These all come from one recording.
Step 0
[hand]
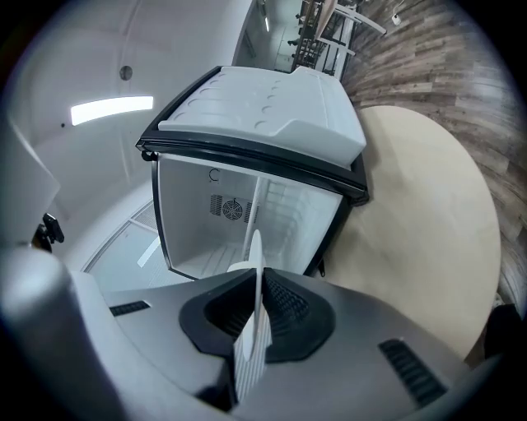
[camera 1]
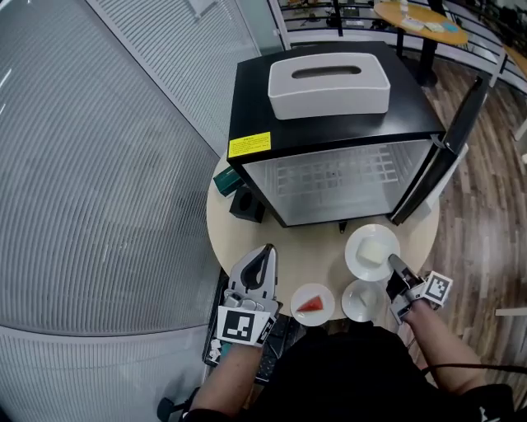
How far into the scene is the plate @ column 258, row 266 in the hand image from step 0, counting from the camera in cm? 10.4 cm
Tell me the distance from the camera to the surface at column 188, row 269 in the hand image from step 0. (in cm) 38.1 cm
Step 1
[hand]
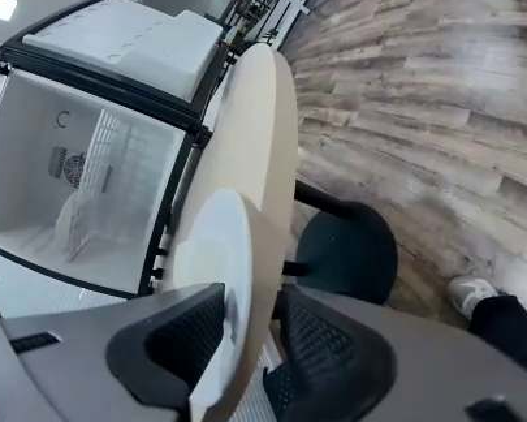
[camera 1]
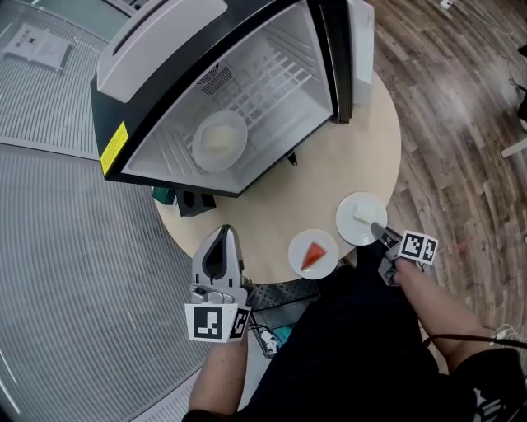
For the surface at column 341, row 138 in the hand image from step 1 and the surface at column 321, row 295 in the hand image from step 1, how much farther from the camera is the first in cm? 96.8 cm
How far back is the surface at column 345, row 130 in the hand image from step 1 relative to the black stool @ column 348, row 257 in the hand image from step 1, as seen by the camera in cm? 21.2 cm
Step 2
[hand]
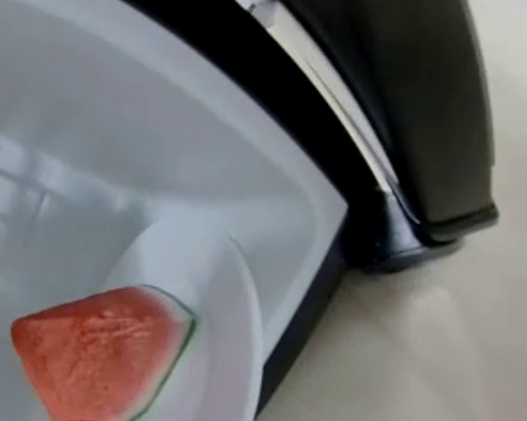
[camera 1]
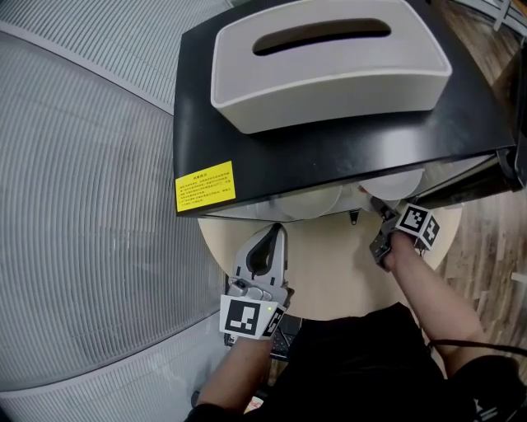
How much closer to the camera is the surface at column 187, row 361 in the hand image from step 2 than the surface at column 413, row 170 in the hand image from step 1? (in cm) 58.2 cm
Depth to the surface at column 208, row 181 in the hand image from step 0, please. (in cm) 45.6 cm
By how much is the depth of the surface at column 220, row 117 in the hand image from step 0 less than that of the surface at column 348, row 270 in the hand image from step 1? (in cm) 62.1 cm
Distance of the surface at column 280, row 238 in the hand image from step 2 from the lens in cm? 10.7 cm
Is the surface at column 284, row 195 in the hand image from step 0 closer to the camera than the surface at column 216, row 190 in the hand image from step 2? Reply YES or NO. NO
